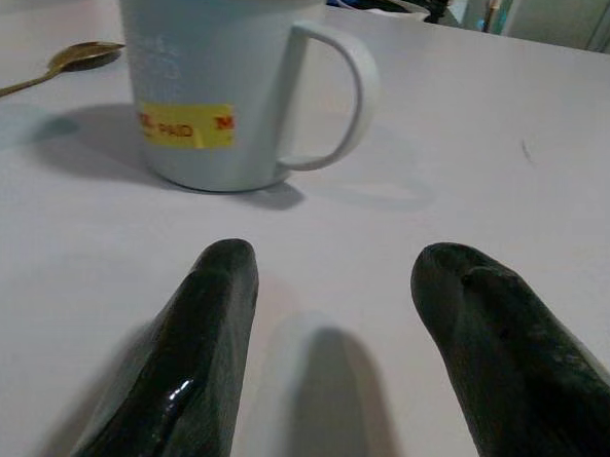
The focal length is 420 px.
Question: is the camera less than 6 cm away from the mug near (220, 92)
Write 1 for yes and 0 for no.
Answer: 0

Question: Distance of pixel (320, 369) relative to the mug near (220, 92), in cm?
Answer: 10 cm

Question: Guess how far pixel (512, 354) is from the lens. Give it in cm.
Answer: 6 cm

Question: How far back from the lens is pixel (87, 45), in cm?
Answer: 29 cm

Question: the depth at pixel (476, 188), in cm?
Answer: 20 cm

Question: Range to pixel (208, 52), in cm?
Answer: 14 cm

